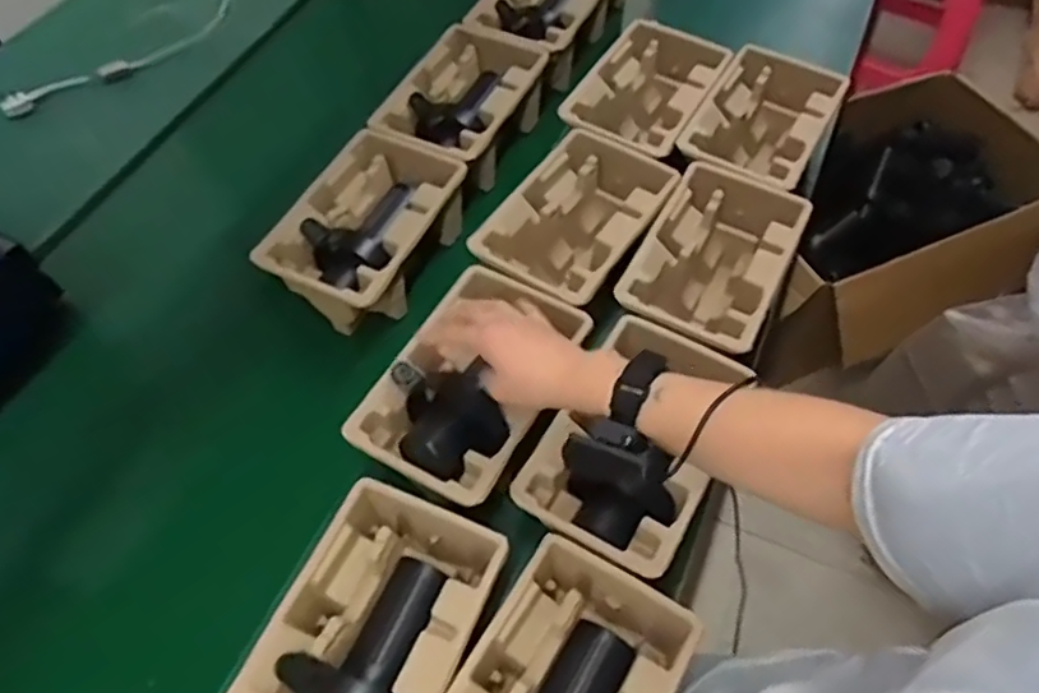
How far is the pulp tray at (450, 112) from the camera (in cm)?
94.6
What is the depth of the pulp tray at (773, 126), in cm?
91.9
